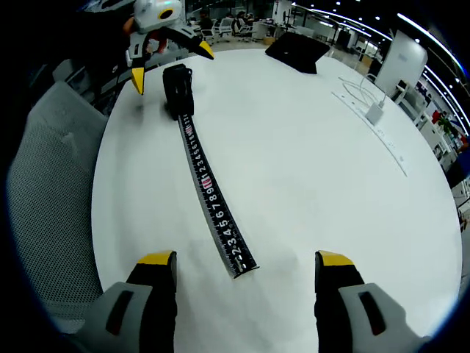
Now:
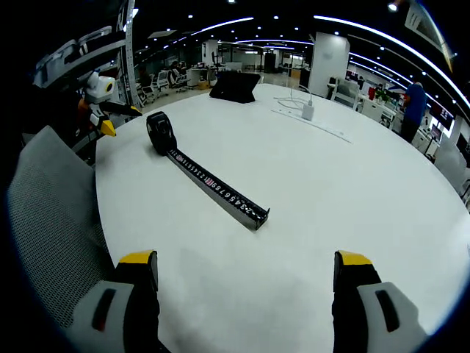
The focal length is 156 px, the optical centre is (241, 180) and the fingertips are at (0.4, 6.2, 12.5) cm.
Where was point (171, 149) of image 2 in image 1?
[185, 114]
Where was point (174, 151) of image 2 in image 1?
[187, 117]
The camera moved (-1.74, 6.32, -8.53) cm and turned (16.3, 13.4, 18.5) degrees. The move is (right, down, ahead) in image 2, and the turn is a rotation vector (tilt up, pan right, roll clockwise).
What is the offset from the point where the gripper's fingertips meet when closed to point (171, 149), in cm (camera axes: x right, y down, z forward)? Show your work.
In image 1: (185, 114)
Lens distortion: noticeable, but triangulation still works here
Corrected for the turn = (185, 114) rotated by (-16.3, -13.4, -18.5) degrees = (132, 184)
Disparity in x = 132 − 171 = -39 px
Pixels from centre = 132 − 241 = -109 px
Depth = (focal length × move right − pixels from centre × move ahead) / disparity = (156 × (-1.74) − (-109) × (-8.53)) / (-39) = (-271.44 − 929.77) / (-39) = -1201.21 / (-39) = 30.8 cm
Right of the camera ≈ -15.0 cm
Down from the camera ≈ -6.7 cm
From the fingertips = (right, down, depth) − fingertips = (-15.0, -6.7, 30.8) − (0.4, 6.2, 12.5) = (-15.4, -12.9, 18.3) cm
Would the fingertips close on that exact spot? no
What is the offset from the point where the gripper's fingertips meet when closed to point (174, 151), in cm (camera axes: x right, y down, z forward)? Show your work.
In image 1: (187, 117)
Lens distortion: small
Corrected for the turn = (187, 117) rotated by (-16.3, -13.4, -18.5) degrees = (135, 187)
Disparity in x = 135 − 174 = -39 px
Pixels from centre = 135 − 241 = -106 px
Depth = (focal length × move right − pixels from centre × move ahead) / disparity = (156 × (-1.74) − (-106) × (-8.53)) / (-39) = (-271.44 − 904.18) / (-39) = -1175.62 / (-39) = 30.1 cm
Right of the camera ≈ -14.0 cm
Down from the camera ≈ -6.3 cm
From the fingertips = (right, down, depth) − fingertips = (-14.0, -6.3, 30.1) − (0.4, 6.2, 12.5) = (-14.4, -12.5, 17.6) cm
Would the fingertips close on that exact spot? no
